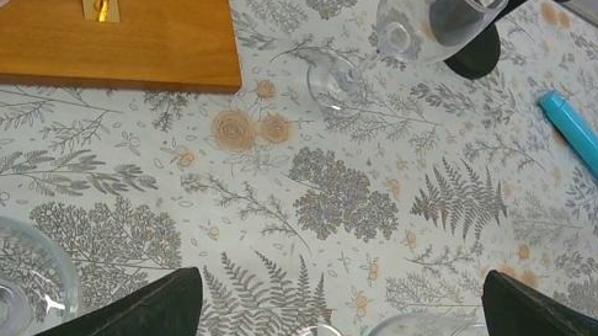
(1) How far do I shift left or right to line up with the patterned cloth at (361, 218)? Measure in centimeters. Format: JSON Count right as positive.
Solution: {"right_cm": 1.4}
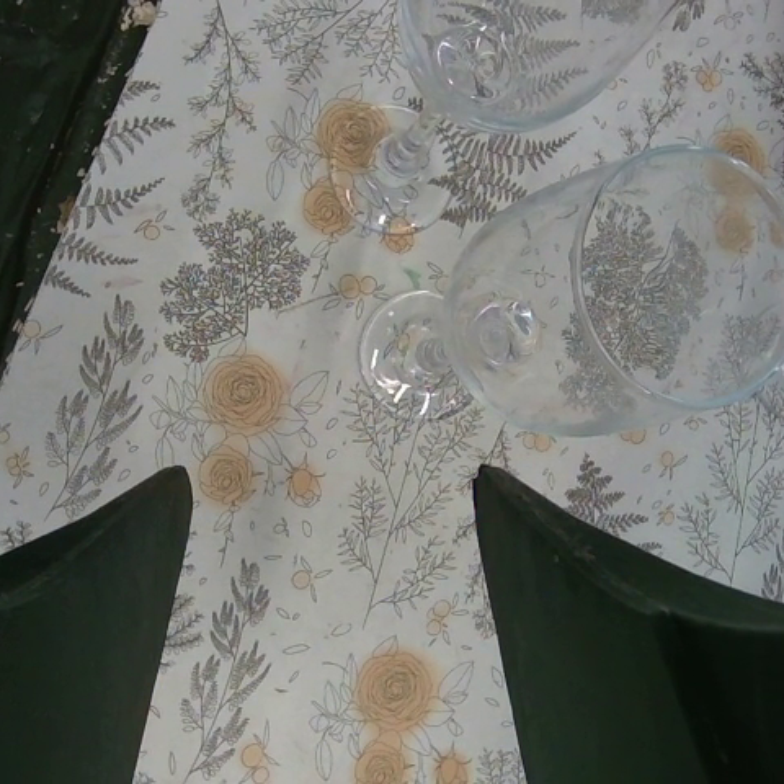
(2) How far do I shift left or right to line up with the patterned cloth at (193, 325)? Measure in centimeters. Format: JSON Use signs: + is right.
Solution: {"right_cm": -7.0}
